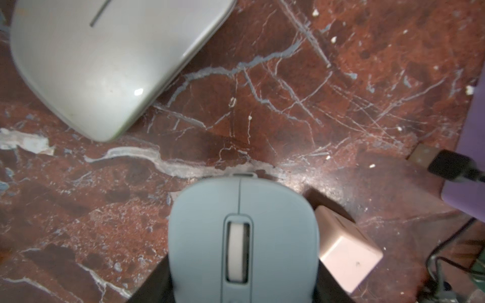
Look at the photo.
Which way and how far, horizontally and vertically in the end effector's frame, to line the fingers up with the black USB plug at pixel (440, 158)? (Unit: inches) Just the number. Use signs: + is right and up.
+4.4, +1.6
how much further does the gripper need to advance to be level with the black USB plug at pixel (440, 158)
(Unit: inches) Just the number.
0.8
